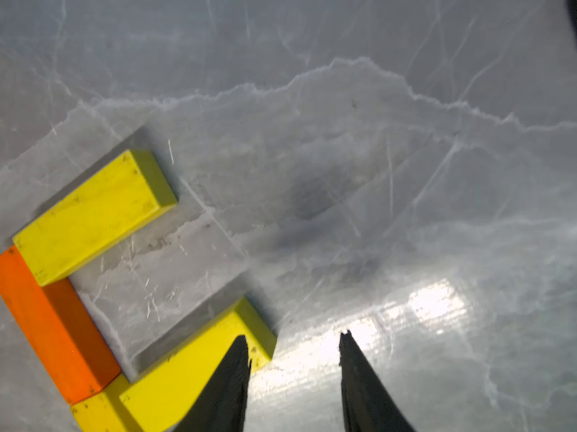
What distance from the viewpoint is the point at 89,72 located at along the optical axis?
0.126 meters

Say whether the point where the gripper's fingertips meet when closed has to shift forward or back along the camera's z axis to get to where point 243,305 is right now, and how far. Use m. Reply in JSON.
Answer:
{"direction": "forward", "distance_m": 0.028}

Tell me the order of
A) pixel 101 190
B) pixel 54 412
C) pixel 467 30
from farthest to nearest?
pixel 54 412, pixel 101 190, pixel 467 30

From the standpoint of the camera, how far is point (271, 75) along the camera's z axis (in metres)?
0.109

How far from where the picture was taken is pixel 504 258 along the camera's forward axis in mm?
103

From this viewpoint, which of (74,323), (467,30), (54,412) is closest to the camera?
(467,30)

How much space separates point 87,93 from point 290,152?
0.365 ft

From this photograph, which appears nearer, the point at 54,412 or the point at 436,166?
the point at 436,166

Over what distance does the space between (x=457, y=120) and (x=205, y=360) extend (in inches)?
6.11

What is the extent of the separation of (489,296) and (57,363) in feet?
0.755

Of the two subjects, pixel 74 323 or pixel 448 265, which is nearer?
pixel 448 265

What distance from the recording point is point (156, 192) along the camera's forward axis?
0.116 m

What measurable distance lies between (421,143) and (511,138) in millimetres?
34

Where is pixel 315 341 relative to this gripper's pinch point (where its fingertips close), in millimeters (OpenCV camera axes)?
(11, 12, 31)

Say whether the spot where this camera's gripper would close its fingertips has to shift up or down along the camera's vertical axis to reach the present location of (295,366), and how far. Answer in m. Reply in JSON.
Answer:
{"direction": "down", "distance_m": 0.026}

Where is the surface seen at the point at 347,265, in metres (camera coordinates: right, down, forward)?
(0.029, 0.022, 0.117)

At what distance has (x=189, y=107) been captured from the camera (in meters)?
0.119

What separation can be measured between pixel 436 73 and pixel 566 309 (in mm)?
110

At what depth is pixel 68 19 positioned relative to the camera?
12.3 cm

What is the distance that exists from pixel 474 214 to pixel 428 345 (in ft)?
0.203

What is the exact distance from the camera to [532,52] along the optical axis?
3.52 inches

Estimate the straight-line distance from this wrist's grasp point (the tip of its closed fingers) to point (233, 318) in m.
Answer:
0.036

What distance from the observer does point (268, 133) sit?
4.48 inches

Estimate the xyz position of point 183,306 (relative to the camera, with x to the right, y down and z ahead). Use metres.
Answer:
(-0.059, 0.048, 0.139)

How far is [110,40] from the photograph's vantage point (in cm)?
12.1

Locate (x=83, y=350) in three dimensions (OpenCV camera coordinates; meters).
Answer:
(-0.116, 0.072, 0.142)

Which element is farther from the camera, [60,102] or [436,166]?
[60,102]
